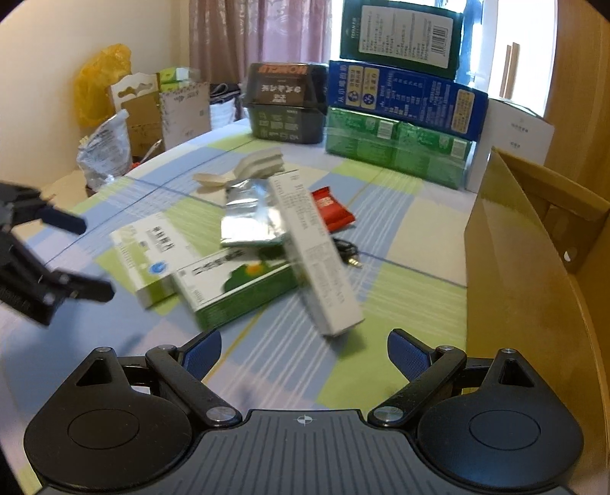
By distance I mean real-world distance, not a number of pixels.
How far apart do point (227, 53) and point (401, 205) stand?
1702 mm

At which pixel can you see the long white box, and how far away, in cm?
(316,251), 20.1 cm

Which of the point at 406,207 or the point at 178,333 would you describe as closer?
the point at 178,333

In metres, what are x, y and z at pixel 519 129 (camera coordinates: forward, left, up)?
(0.330, -0.356, 0.222)

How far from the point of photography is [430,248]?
31.5 centimetres

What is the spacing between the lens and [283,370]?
198 millimetres

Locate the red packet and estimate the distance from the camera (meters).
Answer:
(329, 209), 0.328 meters

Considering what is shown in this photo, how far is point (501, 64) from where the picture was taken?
64.8 centimetres

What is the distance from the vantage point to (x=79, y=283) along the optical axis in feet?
0.485

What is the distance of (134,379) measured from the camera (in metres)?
0.074

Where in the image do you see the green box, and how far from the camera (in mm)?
(236, 281), 222 mm

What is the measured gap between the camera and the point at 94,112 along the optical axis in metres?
1.035

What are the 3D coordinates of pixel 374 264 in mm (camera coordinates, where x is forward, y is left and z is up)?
(291, -73, 0)

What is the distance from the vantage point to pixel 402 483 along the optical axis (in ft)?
0.118

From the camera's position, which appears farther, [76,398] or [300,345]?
[300,345]

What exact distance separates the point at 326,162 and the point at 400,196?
6.11 inches

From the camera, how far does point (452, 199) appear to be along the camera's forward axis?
1.359ft

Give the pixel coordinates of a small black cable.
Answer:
(349, 251)

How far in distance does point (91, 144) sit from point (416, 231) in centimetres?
120.0

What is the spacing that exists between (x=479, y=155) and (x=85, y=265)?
60.4cm

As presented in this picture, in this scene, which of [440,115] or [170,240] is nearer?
[170,240]
